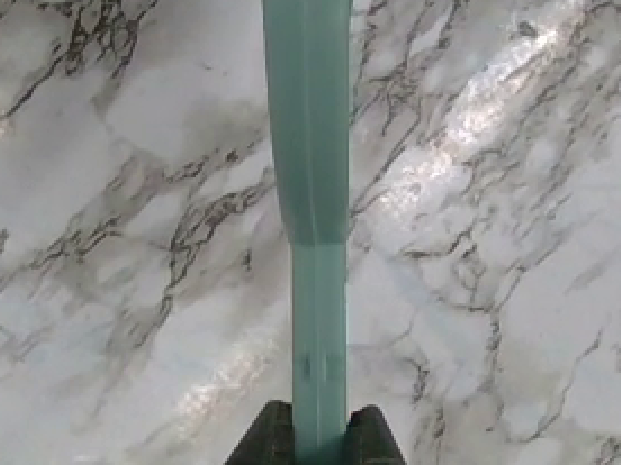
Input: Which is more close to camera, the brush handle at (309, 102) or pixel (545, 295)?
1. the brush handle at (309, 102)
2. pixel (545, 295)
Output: 1
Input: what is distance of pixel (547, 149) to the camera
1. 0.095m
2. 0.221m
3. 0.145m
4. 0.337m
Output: 4
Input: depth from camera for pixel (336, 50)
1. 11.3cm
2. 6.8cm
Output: 1
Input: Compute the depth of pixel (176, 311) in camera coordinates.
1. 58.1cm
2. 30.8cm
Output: 2
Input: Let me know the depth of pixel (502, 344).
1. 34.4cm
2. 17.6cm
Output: 1
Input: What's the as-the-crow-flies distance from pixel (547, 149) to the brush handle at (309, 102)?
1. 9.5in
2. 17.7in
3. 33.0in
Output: 1
